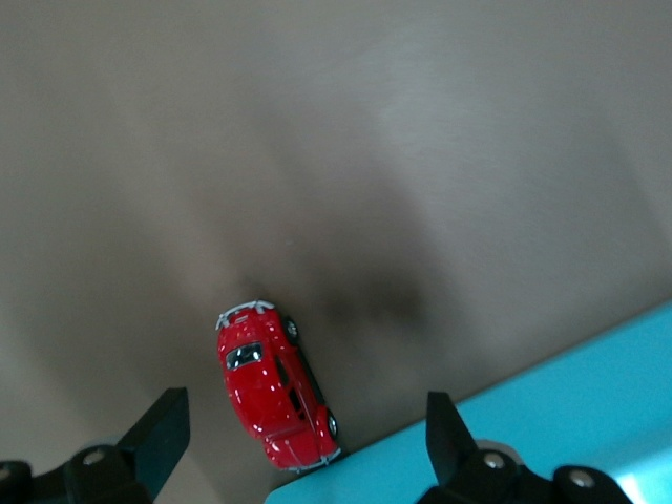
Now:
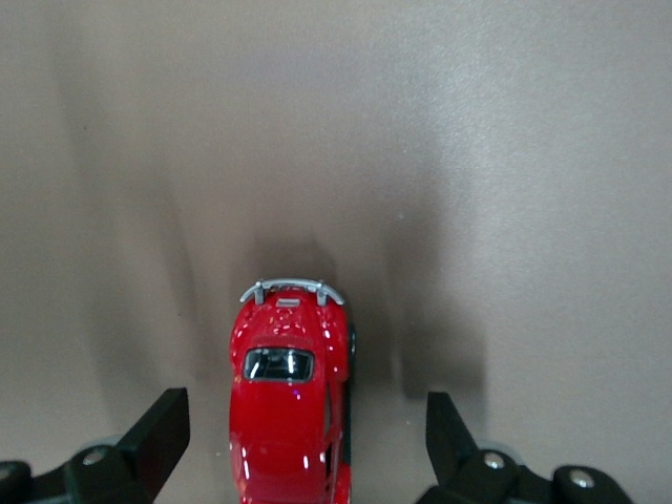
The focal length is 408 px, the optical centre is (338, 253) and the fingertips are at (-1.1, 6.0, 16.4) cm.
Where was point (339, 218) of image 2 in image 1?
[255, 258]
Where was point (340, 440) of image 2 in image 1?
[300, 384]
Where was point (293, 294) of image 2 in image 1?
[243, 313]
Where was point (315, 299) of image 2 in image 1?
[256, 311]
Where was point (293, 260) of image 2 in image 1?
[238, 292]
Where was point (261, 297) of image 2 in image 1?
[227, 322]
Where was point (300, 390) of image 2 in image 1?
[261, 366]
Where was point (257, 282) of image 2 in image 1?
[221, 314]
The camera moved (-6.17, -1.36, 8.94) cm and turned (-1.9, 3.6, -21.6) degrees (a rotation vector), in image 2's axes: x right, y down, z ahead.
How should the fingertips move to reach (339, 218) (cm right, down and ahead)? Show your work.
Same point in image 1: (255, 258)
Lens distortion: small
Corrected for the turn = (255, 258) rotated by (1.9, -3.6, 21.6) degrees = (235, 209)
Parallax in x = 235 − 339 = -104 px
Pixels from centre = 235 − 338 = -103 px
Depth = (focal length × move right − pixels from centre × move ahead) ÷ parallax = (408 × (-6.17) − (-103) × 8.94) ÷ (-104) = (-2517.36 − (-920.82)) ÷ (-104) = -1596.54 ÷ (-104) = 15.4 cm
Right of the camera = (x − centre x) × depth ÷ focal length = (339 − 338) × 15.4 ÷ 408 = 0.0 cm
Down from the camera = (y − centre y) × depth ÷ focal length = (218 − 253) × 15.4 ÷ 408 = -1.3 cm
From the fingertips = (right, down, depth) − fingertips = (0.0, -1.3, 15.4) − (-1.1, 6.0, 16.4) = (1.1, -7.3, -1.0) cm
Between the fingers? no
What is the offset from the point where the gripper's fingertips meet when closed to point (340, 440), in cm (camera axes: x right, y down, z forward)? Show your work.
Same point in image 1: (300, 384)
Lens distortion: small
Corrected for the turn = (300, 384) rotated by (1.9, -3.6, 21.6) degrees = (232, 343)
Parallax in x = 232 − 340 = -108 px
Pixels from centre = 232 − 338 = -106 px
Depth = (focal length × move right − pixels from centre × move ahead) ÷ parallax = (408 × (-6.17) − (-106) × 8.94) ÷ (-108) = (-2517.36 − (-947.64)) ÷ (-108) = -1569.72 ÷ (-108) = 14.5 cm
Right of the camera = (x − centre x) × depth ÷ focal length = (340 − 338) × 14.5 ÷ 408 = 0.1 cm
Down from the camera = (y − centre y) × depth ÷ focal length = (440 − 253) × 14.5 ÷ 408 = 6.6 cm
From the fingertips = (right, down, depth) − fingertips = (0.1, 6.6, 14.5) − (-1.1, 6.0, 16.4) = (1.2, 0.6, -1.9) cm
Between the fingers? yes
